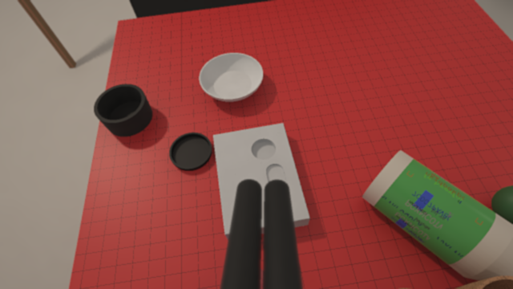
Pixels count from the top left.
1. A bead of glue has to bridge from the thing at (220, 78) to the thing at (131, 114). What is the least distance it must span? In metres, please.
0.076 m
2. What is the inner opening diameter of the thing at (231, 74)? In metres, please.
0.090 m
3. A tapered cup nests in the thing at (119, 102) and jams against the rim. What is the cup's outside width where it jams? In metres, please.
0.059 m
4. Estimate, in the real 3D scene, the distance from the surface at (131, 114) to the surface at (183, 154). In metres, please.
0.110 m
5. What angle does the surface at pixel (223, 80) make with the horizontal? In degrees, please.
0 deg
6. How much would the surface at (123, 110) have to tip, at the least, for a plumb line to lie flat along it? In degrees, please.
90 deg
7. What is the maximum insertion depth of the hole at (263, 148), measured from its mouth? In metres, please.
0.008 m
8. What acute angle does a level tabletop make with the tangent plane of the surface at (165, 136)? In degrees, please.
0 deg
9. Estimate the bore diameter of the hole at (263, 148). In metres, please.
0.030 m
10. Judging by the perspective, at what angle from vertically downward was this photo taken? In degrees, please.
32 deg
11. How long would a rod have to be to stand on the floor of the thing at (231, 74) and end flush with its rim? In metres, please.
0.020 m
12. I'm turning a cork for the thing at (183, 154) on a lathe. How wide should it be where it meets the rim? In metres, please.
0.050 m
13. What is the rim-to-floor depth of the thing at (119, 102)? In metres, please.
0.031 m
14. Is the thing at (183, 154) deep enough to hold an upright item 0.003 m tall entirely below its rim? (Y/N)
Y
